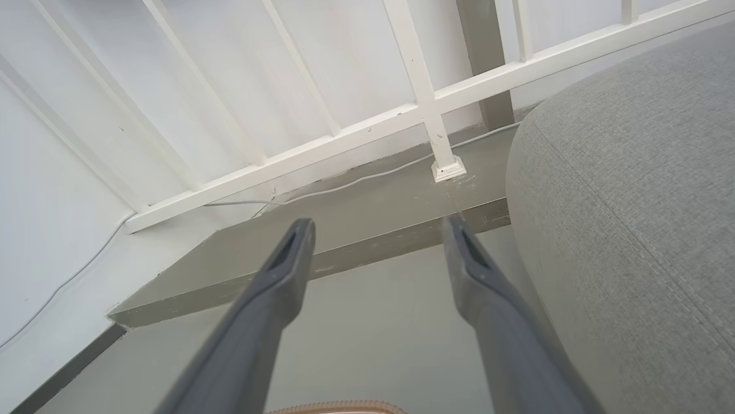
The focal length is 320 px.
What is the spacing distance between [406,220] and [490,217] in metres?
0.163

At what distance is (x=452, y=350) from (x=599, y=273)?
334 mm

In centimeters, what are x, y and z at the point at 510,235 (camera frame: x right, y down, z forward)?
(27.3, 5.4, 61.4)

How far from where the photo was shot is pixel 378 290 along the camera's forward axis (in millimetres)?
648

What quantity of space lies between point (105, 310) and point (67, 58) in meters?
0.648

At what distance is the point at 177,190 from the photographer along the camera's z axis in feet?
2.935

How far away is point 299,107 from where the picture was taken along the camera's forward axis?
2.918 feet

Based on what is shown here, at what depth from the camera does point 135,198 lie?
0.807 meters

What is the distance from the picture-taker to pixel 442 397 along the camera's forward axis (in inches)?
17.83

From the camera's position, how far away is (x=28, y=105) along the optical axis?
0.658 meters

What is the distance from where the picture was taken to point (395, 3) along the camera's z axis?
1.743ft

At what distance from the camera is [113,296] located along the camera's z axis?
34.22 inches

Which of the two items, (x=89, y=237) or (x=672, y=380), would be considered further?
(x=89, y=237)

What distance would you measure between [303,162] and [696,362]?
0.662 meters

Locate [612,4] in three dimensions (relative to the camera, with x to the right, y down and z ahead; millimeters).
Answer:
(478, -395, 598)

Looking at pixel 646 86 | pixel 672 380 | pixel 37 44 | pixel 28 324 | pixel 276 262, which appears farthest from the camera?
pixel 28 324

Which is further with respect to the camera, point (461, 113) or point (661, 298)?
point (461, 113)
